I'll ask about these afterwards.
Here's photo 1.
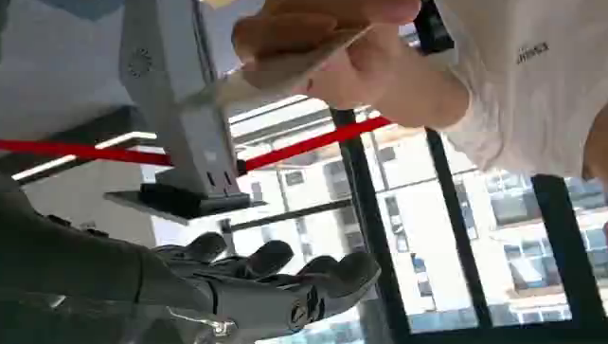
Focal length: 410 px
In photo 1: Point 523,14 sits sixty-six centimetres from the camera.
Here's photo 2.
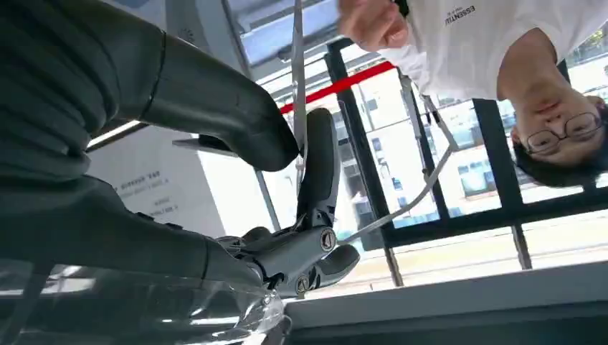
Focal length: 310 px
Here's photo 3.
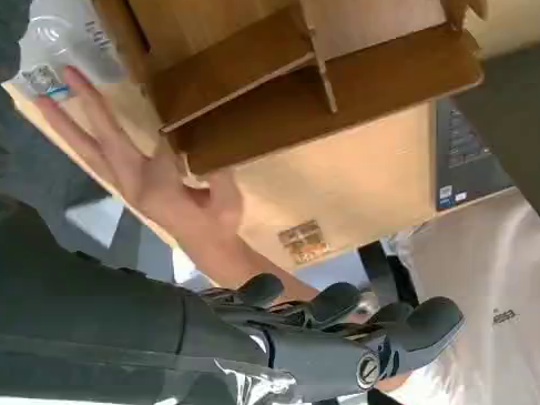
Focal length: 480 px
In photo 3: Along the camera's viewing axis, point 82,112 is thirty-five centimetres out.
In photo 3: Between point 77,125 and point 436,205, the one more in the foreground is point 77,125.
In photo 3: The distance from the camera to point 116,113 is thirty-six centimetres.
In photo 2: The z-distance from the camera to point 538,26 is sixty-nine centimetres.
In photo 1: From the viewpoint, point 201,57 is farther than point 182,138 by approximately twenty-three centimetres.
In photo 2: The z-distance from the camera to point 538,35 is sixty-nine centimetres.
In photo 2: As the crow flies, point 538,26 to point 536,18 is two centimetres.
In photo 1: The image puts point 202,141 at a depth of one hundred eleven centimetres.
